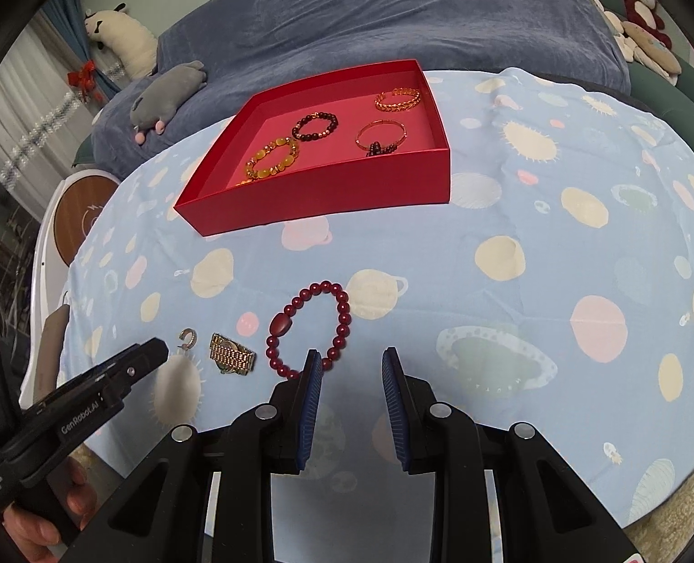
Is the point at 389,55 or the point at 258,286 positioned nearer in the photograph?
the point at 258,286

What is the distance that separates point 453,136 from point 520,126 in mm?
84

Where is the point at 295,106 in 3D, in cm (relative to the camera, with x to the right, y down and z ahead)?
(-7.7, -26.1, 35.7)

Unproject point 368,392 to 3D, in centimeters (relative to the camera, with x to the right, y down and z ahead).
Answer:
(1.2, 6.2, 14.9)

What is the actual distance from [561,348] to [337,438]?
0.463 feet

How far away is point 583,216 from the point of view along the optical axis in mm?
161

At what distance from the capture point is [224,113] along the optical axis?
0.794m

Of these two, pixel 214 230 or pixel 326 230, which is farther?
pixel 214 230

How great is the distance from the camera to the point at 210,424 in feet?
0.533

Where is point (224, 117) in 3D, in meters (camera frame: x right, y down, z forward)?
(-0.432, -0.581, 0.802)

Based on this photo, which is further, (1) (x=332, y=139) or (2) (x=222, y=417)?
(1) (x=332, y=139)

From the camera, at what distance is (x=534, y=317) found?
0.141 meters

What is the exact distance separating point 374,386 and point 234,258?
0.162 m

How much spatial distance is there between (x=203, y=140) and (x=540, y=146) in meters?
0.540

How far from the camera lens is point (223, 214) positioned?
23.3cm

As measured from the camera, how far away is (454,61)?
61.2 centimetres

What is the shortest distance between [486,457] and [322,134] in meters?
0.330

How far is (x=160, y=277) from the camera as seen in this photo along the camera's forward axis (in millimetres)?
259

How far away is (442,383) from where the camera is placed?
14.0 centimetres

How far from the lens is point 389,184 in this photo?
192 mm

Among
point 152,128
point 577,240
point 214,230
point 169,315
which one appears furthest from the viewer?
point 152,128

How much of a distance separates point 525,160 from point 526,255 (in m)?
0.111

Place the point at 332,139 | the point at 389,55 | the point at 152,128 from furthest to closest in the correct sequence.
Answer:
1. the point at 152,128
2. the point at 389,55
3. the point at 332,139
